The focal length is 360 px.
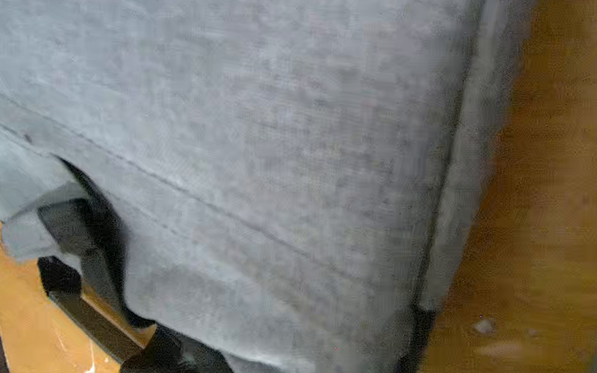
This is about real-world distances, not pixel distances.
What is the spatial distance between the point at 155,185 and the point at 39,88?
5.8cm

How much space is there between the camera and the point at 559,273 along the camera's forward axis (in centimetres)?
6.9

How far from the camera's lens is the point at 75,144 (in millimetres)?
120

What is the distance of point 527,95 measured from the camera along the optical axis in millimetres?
68

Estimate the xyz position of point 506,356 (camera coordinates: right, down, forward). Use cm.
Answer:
(5.0, 3.8, 7.8)

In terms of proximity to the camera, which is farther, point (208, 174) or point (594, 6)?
point (208, 174)

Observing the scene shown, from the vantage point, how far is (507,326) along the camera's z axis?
0.08m

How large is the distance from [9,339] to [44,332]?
0.17 meters

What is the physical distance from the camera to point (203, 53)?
3.17 inches

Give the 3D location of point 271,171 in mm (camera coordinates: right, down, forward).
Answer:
(-5, -2, 75)

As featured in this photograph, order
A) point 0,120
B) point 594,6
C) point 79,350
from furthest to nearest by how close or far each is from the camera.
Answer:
1. point 79,350
2. point 0,120
3. point 594,6

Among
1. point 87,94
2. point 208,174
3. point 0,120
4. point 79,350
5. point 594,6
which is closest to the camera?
point 594,6

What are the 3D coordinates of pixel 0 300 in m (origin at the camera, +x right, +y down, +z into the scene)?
(-0.351, 0.130, 0.464)

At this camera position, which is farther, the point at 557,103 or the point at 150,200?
the point at 150,200

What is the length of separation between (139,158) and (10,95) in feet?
0.25

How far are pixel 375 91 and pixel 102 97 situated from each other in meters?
0.08

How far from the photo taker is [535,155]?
0.07 meters

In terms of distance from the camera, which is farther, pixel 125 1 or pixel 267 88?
pixel 125 1

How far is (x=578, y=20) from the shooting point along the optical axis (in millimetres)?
63

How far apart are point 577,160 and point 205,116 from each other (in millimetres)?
77

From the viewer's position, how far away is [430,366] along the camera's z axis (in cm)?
9.1

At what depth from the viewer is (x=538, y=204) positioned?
70 mm

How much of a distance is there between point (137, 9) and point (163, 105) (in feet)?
0.07
